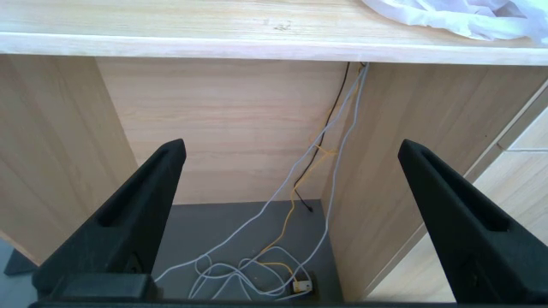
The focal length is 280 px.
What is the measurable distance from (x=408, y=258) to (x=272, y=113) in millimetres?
541

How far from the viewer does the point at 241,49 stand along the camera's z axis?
26.3 centimetres

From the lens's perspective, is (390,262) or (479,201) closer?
(479,201)

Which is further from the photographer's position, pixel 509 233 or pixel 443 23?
pixel 443 23

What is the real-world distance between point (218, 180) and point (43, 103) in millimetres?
634

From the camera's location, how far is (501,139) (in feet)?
1.344

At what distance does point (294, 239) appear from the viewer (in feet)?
3.660

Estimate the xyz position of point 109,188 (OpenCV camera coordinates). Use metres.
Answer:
(-0.445, 0.066, 0.761)

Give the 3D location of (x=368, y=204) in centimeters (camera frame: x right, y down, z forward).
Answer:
(27.8, 11.8, 80.4)

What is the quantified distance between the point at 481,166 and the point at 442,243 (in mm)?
444

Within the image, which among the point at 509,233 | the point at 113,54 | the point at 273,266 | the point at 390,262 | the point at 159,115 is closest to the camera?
the point at 509,233

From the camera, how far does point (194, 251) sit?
106.7 centimetres

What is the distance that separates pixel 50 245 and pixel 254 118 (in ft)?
1.933

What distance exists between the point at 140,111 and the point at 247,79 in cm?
33.2

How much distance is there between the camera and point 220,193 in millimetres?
1157

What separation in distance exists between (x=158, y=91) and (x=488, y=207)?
81.8cm

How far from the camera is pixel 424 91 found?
0.553 metres

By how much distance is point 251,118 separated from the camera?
88.1 centimetres

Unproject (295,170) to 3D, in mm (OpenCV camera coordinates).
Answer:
(91, 27, 1081)

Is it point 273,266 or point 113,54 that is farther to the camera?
point 273,266

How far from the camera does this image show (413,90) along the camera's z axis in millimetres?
585

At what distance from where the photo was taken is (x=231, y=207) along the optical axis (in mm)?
1182

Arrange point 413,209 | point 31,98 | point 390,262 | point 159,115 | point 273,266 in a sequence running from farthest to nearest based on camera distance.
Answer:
point 273,266
point 159,115
point 390,262
point 413,209
point 31,98
